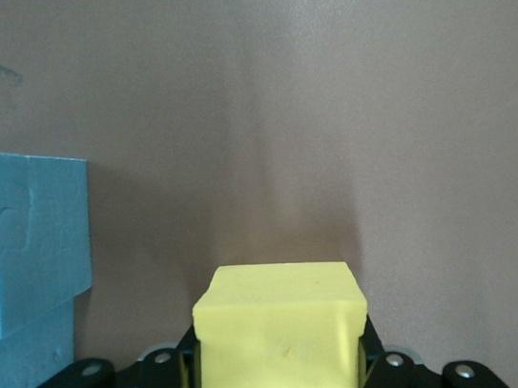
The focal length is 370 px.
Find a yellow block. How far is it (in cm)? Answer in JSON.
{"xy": [279, 327], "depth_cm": 12.3}
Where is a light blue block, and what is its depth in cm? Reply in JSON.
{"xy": [45, 255], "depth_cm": 14.1}
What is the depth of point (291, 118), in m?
0.179
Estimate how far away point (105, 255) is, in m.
0.176
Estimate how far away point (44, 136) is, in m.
0.171
